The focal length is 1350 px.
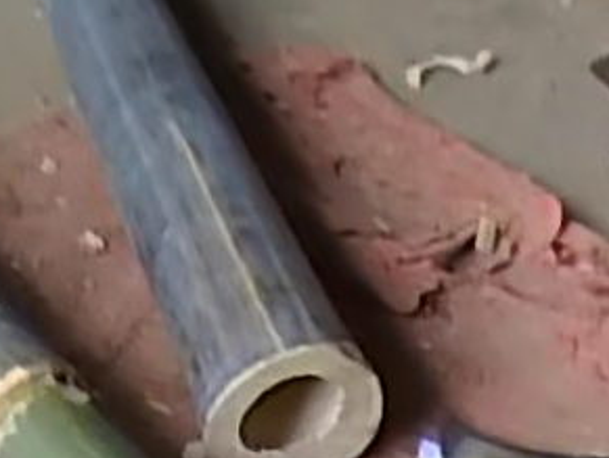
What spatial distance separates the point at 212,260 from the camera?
63.8 centimetres

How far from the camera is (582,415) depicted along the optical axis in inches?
26.25

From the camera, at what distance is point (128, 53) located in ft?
2.636

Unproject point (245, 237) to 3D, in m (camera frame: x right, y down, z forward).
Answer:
(-0.028, 0.004, 0.644)

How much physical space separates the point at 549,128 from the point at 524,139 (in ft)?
0.099

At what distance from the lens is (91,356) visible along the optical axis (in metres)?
0.674

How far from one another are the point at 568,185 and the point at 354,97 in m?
0.163

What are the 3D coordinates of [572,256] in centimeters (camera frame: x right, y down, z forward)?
(14.9, 1.6, 77.0)

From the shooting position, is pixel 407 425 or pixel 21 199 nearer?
pixel 407 425

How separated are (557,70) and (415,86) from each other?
0.110 m

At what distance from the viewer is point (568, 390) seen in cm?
67.8

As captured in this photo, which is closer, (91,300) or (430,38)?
(91,300)

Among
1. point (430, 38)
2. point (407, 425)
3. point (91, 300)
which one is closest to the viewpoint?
point (407, 425)

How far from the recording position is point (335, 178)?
834 millimetres

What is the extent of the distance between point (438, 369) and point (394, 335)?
30mm

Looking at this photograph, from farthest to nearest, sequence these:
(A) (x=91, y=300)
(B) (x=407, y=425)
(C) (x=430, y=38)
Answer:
(C) (x=430, y=38), (A) (x=91, y=300), (B) (x=407, y=425)

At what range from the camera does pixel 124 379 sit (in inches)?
26.51

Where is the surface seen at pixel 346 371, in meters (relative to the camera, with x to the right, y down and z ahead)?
(0.018, 0.061, 0.584)

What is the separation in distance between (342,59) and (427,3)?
13.3 cm

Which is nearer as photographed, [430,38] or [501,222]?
[501,222]

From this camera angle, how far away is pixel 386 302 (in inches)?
28.54

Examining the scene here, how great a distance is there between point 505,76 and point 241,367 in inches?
17.58

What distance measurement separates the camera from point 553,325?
71.5 cm
